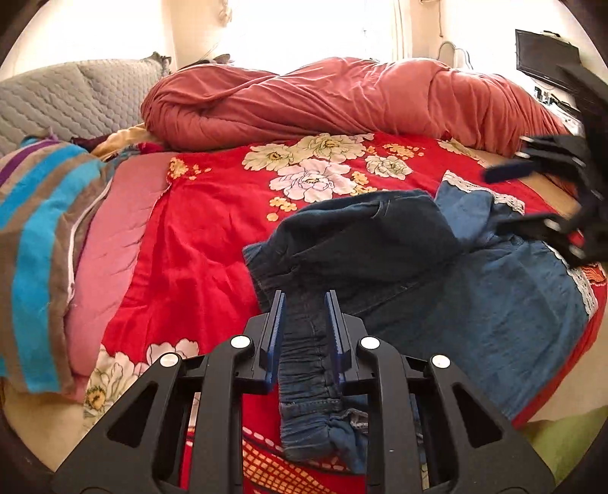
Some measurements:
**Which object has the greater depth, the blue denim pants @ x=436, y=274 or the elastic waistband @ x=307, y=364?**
blue denim pants

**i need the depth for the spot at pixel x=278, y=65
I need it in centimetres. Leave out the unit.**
200.3

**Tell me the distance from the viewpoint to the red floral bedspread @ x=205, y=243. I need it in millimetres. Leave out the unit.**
311

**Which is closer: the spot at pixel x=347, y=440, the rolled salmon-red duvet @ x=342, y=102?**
spot at pixel x=347, y=440

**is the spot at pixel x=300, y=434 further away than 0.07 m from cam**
yep

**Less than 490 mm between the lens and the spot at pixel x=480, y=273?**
yep

